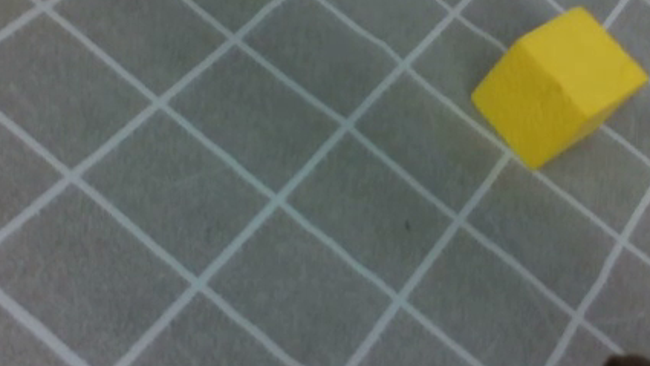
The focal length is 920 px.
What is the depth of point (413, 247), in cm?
29.6
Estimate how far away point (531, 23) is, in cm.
36.6
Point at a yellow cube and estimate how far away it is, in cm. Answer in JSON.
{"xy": [566, 74], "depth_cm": 30.5}
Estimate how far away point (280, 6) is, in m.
0.33
